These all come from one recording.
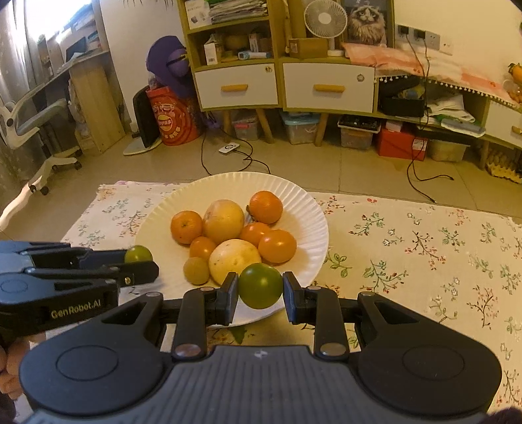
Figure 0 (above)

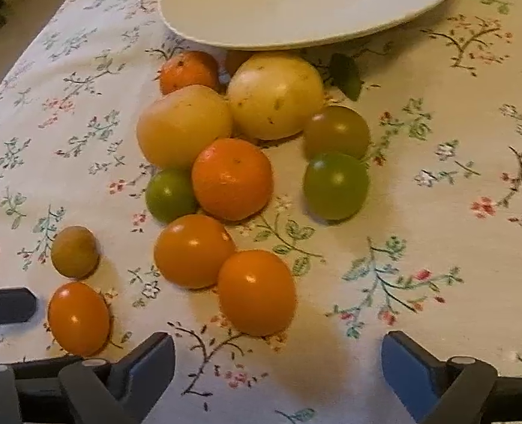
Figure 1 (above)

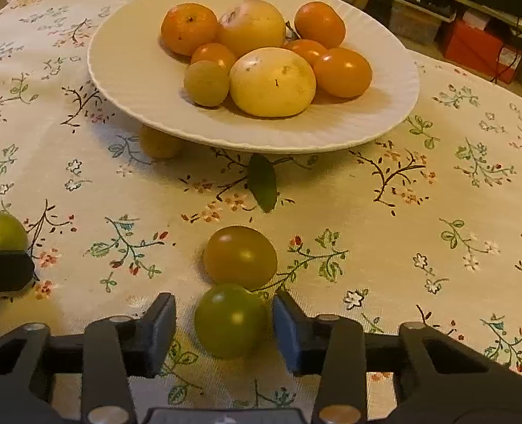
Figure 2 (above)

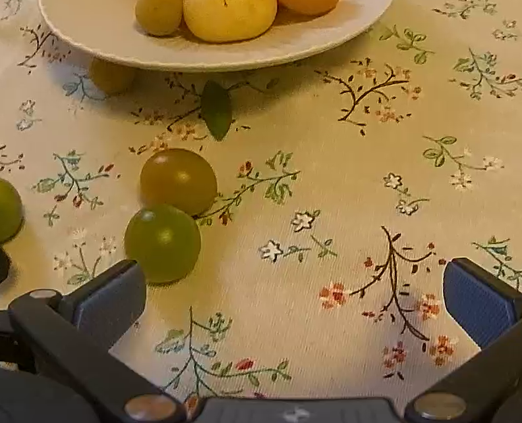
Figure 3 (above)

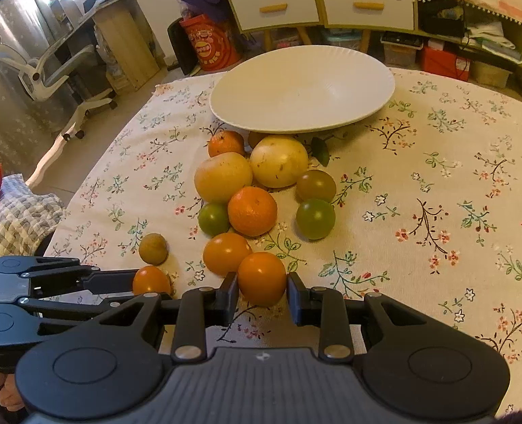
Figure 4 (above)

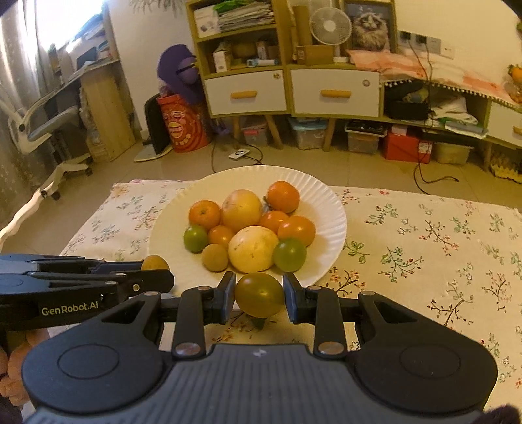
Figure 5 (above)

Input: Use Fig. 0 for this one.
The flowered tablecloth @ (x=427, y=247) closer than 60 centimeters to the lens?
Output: yep
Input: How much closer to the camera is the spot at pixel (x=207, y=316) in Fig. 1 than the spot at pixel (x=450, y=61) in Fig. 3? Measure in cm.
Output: 6.0 centimeters
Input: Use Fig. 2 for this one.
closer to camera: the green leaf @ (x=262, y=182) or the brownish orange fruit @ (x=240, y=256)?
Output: the brownish orange fruit
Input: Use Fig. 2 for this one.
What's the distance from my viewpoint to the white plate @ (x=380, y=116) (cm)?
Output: approximately 20.3 centimeters
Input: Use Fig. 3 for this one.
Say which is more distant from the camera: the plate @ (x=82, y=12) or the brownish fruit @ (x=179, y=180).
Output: the plate
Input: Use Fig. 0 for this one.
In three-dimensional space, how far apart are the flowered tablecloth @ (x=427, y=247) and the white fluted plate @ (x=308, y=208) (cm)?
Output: approximately 15.3 centimeters
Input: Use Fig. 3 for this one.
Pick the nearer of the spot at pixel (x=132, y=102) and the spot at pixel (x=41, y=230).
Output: the spot at pixel (x=41, y=230)
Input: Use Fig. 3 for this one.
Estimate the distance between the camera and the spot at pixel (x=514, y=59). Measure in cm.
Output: approximately 25.3 centimeters
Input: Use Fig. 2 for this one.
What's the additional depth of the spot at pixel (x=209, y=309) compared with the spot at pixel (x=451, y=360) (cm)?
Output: approximately 7.0 centimeters
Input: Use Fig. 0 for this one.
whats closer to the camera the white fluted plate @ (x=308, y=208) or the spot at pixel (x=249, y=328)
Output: the spot at pixel (x=249, y=328)
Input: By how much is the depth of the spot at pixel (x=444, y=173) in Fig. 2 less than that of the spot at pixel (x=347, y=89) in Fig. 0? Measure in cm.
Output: 60.2 centimeters
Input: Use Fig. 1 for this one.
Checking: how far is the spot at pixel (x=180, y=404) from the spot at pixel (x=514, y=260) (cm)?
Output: approximately 15.1 centimeters
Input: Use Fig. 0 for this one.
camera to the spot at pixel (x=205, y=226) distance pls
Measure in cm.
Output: approximately 26.1 centimeters
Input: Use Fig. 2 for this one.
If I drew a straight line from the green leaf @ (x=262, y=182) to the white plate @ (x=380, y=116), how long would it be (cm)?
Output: approximately 7.4 centimeters
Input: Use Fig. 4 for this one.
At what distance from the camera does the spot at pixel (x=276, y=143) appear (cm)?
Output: approximately 20.5 centimeters
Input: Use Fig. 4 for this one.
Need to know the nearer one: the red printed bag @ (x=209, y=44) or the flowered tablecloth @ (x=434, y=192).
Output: the flowered tablecloth
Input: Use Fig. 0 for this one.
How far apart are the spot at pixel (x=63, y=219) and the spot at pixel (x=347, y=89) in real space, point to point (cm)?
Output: approximately 142.9 centimeters
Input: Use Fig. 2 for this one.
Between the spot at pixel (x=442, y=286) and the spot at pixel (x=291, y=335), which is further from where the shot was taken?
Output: the spot at pixel (x=442, y=286)
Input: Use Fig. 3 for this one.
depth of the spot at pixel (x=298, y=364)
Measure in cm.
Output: approximately 16.3 centimeters
